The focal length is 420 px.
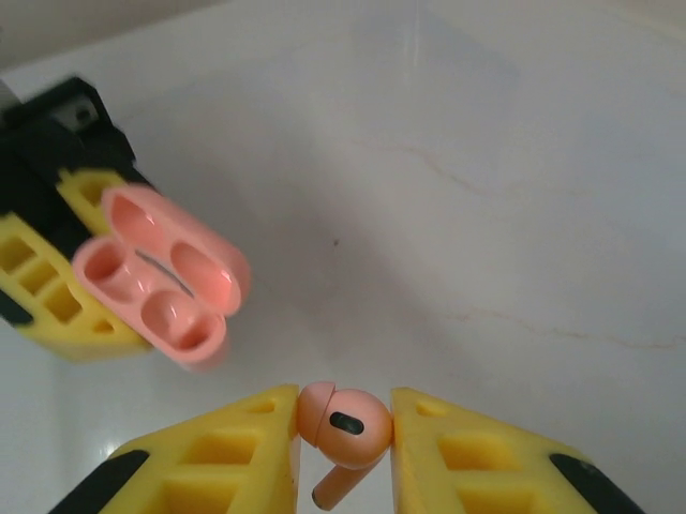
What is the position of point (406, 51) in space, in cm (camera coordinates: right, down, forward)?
(7.0, -21.8, 44.4)

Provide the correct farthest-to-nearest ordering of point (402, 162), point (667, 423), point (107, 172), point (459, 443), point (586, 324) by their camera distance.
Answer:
point (402, 162)
point (586, 324)
point (667, 423)
point (107, 172)
point (459, 443)

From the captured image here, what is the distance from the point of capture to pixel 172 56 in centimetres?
49.3

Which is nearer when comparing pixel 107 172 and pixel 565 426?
pixel 107 172

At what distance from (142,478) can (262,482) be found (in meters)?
0.016

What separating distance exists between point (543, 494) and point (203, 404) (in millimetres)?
216

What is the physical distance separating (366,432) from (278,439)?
0.021 metres

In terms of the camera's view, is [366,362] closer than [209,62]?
Yes

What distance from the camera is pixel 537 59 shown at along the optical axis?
411 mm

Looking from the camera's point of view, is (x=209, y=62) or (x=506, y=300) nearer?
(x=506, y=300)

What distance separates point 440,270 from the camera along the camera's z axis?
0.275 metres

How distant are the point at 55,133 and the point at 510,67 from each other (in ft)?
1.293

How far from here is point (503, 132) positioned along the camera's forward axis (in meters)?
0.350

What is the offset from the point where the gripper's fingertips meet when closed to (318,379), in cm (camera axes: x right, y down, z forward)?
(-1.4, 3.6, 14.5)

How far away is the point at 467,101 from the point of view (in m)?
0.382

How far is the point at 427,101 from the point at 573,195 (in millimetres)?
158

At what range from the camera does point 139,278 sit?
0.146 metres

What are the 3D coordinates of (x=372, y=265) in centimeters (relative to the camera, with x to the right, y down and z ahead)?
(2.1, 0.5, 28.3)

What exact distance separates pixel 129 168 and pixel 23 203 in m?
0.045

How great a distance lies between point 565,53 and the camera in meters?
0.412

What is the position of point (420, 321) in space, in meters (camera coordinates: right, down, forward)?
(0.048, 0.039, 0.254)

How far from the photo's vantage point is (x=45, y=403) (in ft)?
0.812

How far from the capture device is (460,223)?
0.974 feet

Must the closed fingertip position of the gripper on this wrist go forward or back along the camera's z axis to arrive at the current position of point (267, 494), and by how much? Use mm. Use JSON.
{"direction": "back", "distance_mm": 39}

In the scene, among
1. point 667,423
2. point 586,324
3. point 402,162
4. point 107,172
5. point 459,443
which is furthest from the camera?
point 402,162

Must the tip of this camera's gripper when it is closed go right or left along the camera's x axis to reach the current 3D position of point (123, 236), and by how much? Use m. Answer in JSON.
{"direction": "left", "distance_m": 0.076}

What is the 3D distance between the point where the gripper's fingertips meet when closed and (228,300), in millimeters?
55
